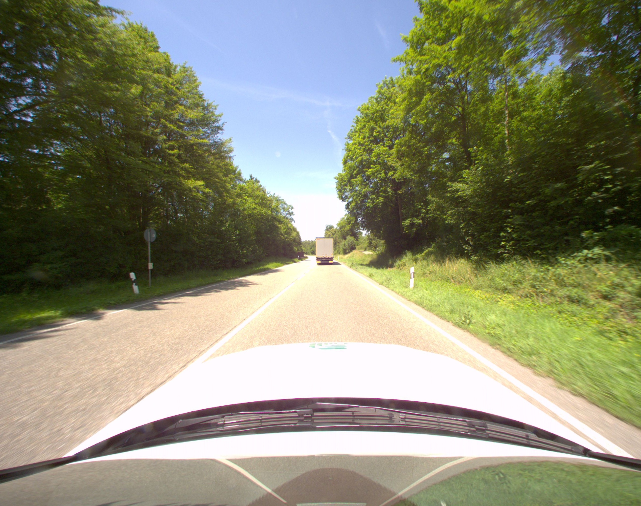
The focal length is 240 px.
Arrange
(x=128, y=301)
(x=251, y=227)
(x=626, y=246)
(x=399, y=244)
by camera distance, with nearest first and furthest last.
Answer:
(x=626, y=246) → (x=128, y=301) → (x=399, y=244) → (x=251, y=227)

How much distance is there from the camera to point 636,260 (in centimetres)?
559

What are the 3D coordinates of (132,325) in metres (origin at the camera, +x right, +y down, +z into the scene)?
(-4.36, 1.64, 5.44)

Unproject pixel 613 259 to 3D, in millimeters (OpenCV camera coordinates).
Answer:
(7252, 186, 6028)

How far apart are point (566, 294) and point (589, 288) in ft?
1.40

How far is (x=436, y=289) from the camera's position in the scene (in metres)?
8.57

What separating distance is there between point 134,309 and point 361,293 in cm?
733

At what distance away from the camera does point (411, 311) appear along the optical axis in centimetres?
634

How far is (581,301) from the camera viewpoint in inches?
225

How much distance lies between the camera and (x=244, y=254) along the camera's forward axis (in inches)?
1193

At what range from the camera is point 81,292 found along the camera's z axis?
9.39 metres

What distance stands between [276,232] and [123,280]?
105ft

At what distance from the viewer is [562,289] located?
6.01 metres

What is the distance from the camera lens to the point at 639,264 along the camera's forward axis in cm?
562

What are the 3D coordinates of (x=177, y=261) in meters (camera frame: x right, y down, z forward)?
(-11.14, 0.71, 18.15)

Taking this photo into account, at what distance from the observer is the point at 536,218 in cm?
809

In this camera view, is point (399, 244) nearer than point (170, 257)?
No

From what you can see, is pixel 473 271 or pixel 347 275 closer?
pixel 473 271

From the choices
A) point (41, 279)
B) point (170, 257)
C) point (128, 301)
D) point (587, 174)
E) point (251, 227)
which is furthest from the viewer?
point (251, 227)

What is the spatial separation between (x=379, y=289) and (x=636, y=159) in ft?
26.9

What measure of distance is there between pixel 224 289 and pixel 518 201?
41.0 feet

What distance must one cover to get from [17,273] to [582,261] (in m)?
18.7

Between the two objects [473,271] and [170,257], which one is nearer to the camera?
[473,271]
